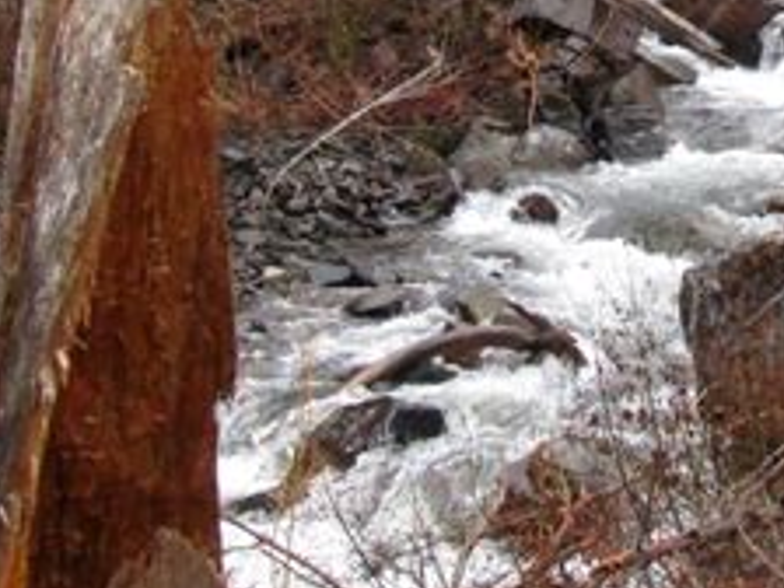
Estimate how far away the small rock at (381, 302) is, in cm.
1003.1
